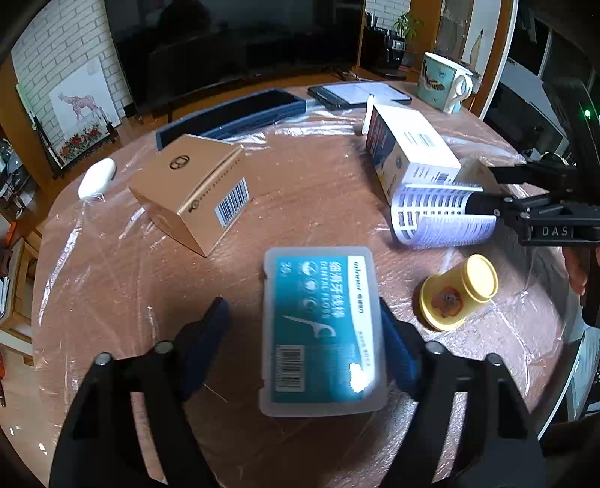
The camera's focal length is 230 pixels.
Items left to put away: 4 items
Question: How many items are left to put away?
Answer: 4 items

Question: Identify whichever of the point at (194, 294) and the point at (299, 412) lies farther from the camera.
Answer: point at (194, 294)

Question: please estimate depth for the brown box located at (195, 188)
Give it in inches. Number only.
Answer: 4.2

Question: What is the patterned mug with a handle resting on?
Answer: The round table

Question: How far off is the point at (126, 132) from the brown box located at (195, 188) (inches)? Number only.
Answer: 48.7

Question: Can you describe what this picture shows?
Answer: A robot gripper reaches toward a dental floss box on a round, plastic-covered table that also holds a brown box, a white box, a yellow container, a mug and other small items, with a large screen behind it.

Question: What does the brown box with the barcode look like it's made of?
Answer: Cardboard

